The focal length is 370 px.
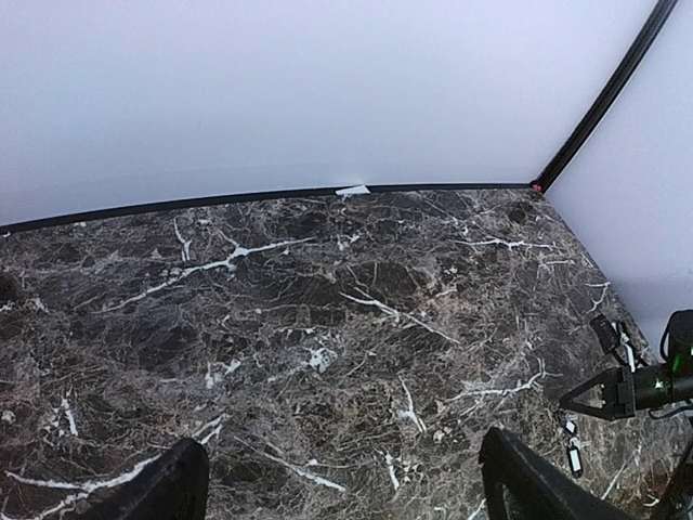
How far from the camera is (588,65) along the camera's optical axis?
57.3cm

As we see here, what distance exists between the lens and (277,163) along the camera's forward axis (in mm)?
514

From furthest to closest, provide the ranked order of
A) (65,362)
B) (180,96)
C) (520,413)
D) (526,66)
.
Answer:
(526,66)
(520,413)
(180,96)
(65,362)

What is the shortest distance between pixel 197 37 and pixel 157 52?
4.5 cm

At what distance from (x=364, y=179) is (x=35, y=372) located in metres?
0.55

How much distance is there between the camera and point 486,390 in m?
0.42

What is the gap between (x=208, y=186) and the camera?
19.46 inches

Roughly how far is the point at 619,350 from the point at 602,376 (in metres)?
0.06

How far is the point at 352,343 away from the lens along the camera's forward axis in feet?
1.36

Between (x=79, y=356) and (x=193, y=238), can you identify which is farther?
(x=193, y=238)

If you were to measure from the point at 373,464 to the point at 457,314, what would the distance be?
0.24 m

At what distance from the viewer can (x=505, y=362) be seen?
46.1cm

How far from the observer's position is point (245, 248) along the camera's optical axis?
452mm

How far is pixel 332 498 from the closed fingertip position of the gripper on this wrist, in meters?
0.27

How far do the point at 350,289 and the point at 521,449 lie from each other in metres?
0.39

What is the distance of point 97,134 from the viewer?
353 millimetres

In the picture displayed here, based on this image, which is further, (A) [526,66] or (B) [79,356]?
(A) [526,66]

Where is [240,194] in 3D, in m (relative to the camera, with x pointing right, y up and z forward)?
(-0.142, 0.099, 0.532)

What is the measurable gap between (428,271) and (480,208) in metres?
0.24

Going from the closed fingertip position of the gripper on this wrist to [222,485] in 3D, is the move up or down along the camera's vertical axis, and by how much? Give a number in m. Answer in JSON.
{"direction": "down", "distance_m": 0.146}

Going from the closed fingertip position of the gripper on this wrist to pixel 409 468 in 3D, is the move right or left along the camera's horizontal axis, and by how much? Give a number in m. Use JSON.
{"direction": "right", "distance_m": 0.072}

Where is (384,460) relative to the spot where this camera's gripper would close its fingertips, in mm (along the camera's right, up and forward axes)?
(46, -147, 245)

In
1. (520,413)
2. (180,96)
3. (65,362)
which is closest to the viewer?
(65,362)

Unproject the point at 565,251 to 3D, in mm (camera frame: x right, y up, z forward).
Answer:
(487, 21, 691)

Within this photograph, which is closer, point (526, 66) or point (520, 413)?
point (520, 413)

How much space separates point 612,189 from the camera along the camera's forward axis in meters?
0.71

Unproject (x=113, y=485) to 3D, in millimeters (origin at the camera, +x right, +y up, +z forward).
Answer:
(-198, -197, 245)
